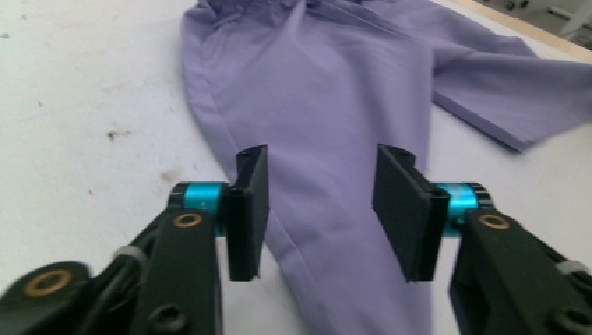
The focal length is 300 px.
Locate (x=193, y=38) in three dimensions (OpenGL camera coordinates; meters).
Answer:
(-0.089, 0.112, -0.262)

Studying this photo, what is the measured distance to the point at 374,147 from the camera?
210 millimetres

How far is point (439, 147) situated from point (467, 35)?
192 millimetres

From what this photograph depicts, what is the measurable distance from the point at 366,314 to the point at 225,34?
0.836ft

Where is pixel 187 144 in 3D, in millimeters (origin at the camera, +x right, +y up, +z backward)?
(-69, 15, -192)

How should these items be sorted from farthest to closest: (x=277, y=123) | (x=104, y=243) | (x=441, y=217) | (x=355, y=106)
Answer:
1. (x=355, y=106)
2. (x=277, y=123)
3. (x=104, y=243)
4. (x=441, y=217)

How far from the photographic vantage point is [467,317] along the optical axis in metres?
0.069

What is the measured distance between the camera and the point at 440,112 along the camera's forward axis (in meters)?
0.257

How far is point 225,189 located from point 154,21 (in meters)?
0.280

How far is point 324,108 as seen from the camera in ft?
0.737

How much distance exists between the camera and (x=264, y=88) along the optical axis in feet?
0.752

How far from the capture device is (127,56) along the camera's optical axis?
0.246 meters

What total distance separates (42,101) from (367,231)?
0.741 feet

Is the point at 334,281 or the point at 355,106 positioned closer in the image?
the point at 334,281

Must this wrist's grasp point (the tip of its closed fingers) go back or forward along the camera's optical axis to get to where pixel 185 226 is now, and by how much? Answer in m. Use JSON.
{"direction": "back", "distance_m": 0.045}

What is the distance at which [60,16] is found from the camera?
0.895ft

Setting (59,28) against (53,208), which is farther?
(59,28)

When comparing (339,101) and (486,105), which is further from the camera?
(486,105)

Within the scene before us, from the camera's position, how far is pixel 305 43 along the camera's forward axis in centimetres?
27.6

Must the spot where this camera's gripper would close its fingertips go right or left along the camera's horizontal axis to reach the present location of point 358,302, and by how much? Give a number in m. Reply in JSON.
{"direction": "right", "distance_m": 0.020}

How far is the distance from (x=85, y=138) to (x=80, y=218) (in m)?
0.059

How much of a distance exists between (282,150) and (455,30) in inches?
11.07

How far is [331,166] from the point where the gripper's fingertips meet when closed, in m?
0.080

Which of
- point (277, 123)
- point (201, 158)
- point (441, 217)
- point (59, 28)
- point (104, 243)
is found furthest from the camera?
point (59, 28)

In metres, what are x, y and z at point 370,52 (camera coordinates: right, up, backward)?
(0.066, 0.101, -0.266)

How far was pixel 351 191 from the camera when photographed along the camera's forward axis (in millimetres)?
182

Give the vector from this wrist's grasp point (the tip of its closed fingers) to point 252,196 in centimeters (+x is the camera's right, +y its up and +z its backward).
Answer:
(-2.1, 0.0, 3.5)
